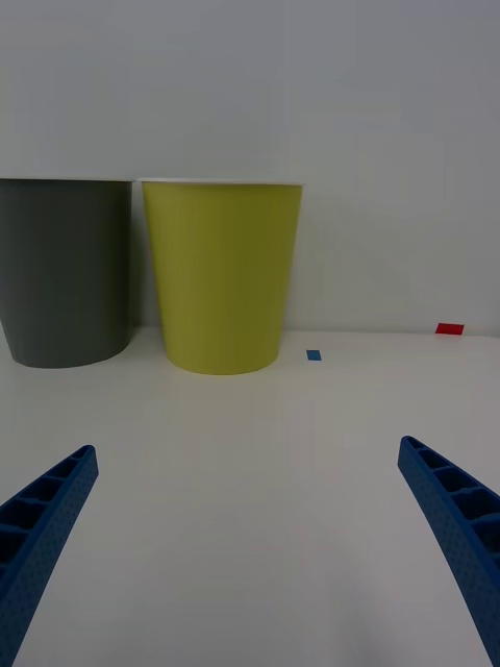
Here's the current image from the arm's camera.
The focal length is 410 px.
How far into the scene is the same-shaped gray bin at <65, 265>, counting from the camera (metres)? Digits only.
Answer:
0.469
How much is the width of the round tapered yellow-green bin at <223, 269> (metres)? Digits only.
Answer:
0.162
From the camera, how far is the round tapered yellow-green bin at <223, 269> (metres)? Digits only.
Answer:
0.455
